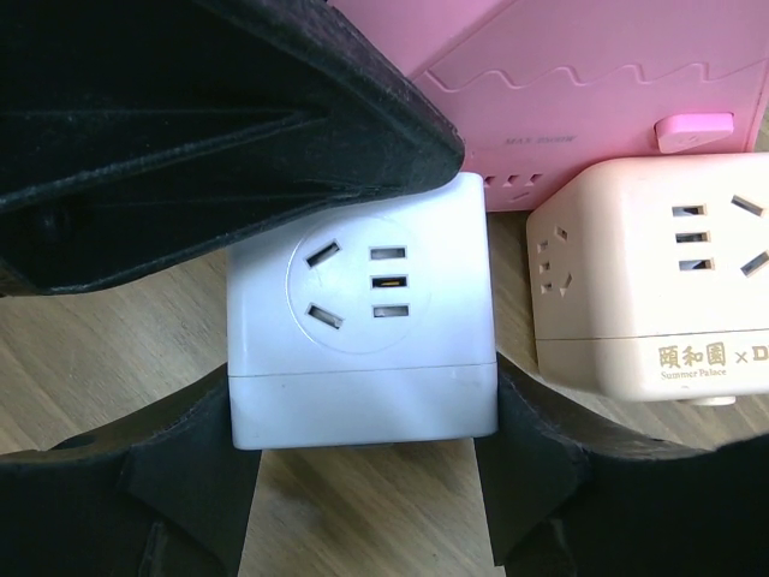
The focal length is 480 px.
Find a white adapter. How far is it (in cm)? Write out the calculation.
Location: (650, 247)
Edge pixels: (648, 158), (648, 400)
Apparent size = 400 - 158 = 242 px
Actual size ≈ 6.0 cm
Distance from the camera = focal length * actual size / apparent size = 480 * 6.0 / 242 = 11.9 cm
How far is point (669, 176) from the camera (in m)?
0.117
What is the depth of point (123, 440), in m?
0.077
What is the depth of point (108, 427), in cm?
8.5
